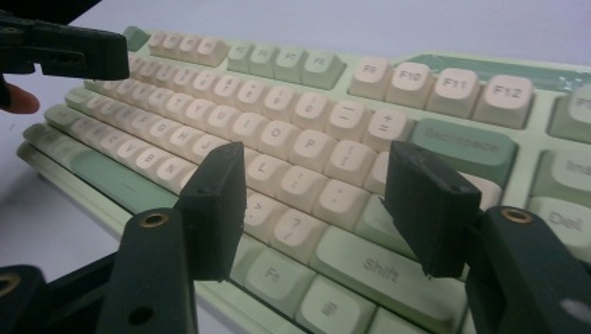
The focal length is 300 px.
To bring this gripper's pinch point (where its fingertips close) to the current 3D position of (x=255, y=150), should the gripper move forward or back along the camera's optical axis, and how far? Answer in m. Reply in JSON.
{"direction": "forward", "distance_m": 0.035}

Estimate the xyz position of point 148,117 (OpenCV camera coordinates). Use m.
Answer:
(-0.088, -0.030, 0.182)

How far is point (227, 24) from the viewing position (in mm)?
294

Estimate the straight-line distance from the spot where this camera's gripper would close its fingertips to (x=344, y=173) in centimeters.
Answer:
1.8

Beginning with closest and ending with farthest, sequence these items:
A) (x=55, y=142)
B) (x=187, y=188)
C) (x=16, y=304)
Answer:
(x=16, y=304) → (x=187, y=188) → (x=55, y=142)

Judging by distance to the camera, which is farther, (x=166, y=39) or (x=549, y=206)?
(x=166, y=39)

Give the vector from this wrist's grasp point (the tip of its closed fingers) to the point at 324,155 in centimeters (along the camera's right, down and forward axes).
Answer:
(0.4, -1.2, 1.9)

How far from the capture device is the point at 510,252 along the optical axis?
0.188 ft

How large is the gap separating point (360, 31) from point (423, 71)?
0.117 meters

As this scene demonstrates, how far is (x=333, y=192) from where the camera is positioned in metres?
0.120

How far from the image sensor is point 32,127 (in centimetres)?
21.3

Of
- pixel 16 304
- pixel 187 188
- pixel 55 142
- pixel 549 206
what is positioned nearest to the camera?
pixel 16 304

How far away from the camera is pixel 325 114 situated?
0.142m

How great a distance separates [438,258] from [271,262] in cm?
5.9

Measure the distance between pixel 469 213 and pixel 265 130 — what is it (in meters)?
0.099

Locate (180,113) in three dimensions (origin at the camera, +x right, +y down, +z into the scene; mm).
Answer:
(-67, -31, 177)

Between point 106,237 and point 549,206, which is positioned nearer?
point 549,206

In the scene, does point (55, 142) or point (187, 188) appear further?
point (55, 142)

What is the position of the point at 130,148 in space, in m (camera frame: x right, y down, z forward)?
(-0.093, -0.011, 0.171)

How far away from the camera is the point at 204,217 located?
0.235 ft

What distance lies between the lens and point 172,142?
163 mm

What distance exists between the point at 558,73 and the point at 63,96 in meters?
0.374

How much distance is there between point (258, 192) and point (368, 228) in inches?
2.01

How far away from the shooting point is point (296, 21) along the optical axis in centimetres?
26.3

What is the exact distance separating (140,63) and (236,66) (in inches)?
3.20

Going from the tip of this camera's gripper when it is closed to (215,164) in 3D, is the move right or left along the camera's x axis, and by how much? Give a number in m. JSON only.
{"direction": "left", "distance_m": 0.031}

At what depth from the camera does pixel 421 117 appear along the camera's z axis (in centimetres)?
13.0
